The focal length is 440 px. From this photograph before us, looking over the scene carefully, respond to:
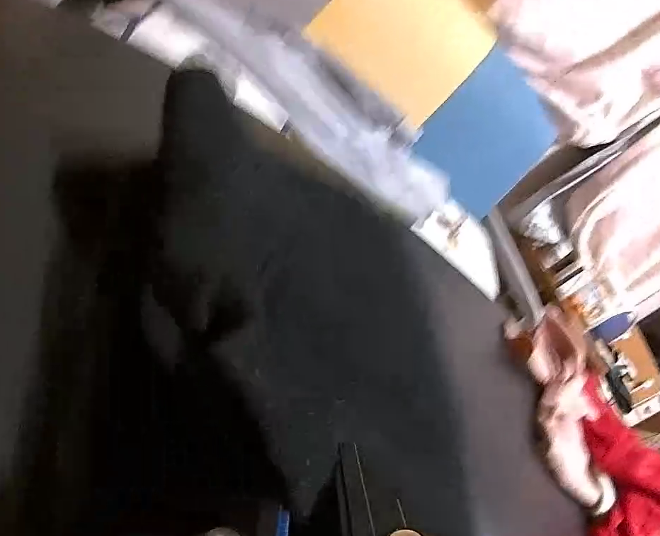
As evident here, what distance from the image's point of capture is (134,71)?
12.89 inches

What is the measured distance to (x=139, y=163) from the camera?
0.261 m

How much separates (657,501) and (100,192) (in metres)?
0.798

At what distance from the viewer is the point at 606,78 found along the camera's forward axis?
1058 mm

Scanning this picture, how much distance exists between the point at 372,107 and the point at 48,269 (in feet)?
2.734

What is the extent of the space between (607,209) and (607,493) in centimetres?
121.2

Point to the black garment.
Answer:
(276, 282)

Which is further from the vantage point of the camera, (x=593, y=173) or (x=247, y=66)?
(x=593, y=173)

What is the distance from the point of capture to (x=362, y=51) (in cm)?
92.5

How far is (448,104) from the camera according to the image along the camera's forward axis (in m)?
1.031

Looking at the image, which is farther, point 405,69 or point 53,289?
point 405,69

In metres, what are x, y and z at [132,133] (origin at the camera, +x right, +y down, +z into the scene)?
(-0.136, -0.099, 0.274)

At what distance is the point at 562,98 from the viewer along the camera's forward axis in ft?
3.749

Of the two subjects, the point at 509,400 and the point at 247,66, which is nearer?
the point at 509,400

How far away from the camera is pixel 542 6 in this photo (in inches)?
37.77

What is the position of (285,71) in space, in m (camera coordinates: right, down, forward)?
(-0.077, -0.368, 0.749)

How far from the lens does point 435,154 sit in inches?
43.32

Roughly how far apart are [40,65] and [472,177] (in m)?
1.103
